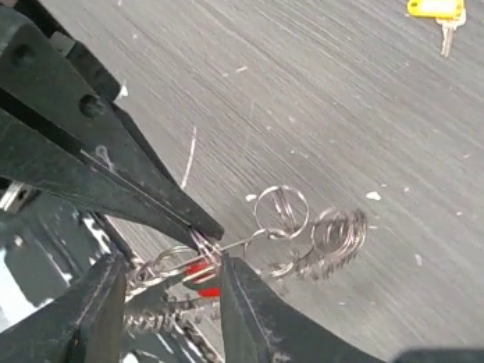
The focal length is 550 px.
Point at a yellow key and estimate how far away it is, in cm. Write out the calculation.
Pixel: (444, 7)
Edge pixels: (408, 7), (463, 7)
Apparent size = 463 - 408 = 55 px
Real size ≈ 4.7 cm
Depth = focal length × real size / apparent size = 550 × 4.7 / 55 = 47.0 cm
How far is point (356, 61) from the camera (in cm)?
51.4
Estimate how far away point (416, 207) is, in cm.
45.3
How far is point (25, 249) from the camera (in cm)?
55.6
